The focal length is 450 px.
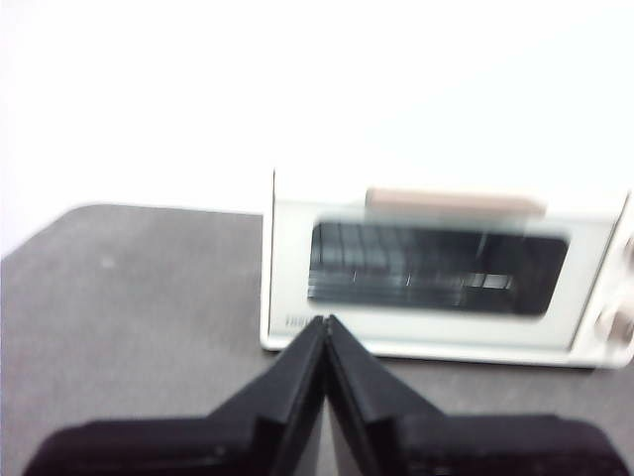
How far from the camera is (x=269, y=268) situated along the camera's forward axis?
0.39 m

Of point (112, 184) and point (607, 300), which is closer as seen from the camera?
point (607, 300)

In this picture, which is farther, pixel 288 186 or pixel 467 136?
pixel 467 136

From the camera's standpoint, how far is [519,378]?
0.46 m

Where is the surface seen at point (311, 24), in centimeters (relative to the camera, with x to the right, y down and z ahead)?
(-1.9, -31.1, 65.5)

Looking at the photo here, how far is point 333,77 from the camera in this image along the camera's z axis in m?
0.69

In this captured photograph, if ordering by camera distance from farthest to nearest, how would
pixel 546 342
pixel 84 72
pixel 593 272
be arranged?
pixel 84 72 → pixel 546 342 → pixel 593 272

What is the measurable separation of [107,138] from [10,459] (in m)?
0.52

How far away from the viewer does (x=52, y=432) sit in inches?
13.58

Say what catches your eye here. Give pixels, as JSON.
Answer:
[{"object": "oven", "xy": [436, 273]}]

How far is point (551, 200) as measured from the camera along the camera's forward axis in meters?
0.37

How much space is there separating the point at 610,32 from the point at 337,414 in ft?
2.54

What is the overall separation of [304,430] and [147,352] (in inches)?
15.44

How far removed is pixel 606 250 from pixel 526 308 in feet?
0.27

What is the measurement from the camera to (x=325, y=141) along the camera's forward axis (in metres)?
0.73

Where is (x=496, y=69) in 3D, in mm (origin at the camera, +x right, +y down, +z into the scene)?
(260, -255, 683)

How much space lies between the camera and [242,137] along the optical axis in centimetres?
72.7

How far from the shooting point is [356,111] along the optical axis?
706 mm
